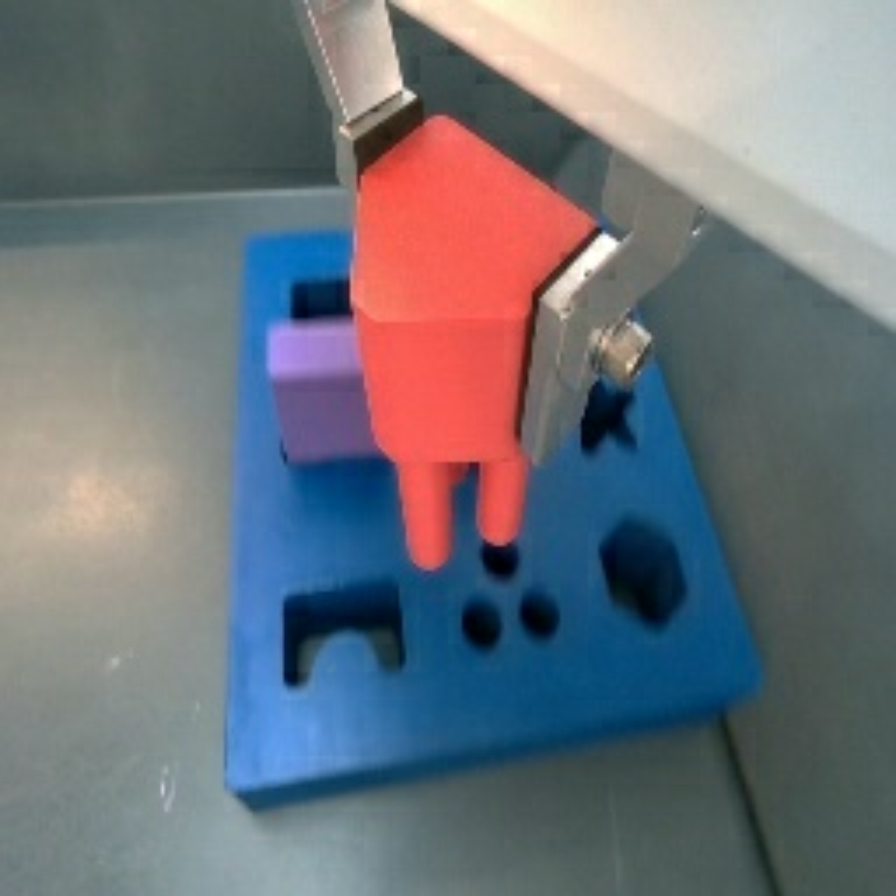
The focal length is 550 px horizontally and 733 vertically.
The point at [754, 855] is 0.0 centimetres above the table.
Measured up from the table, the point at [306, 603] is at 3.9 centimetres.
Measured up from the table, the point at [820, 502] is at 6.3 centimetres.
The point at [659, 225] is 22.0 centimetres above the table.
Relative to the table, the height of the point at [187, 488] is 0.0 centimetres.
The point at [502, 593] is 5.0 centimetres above the table.
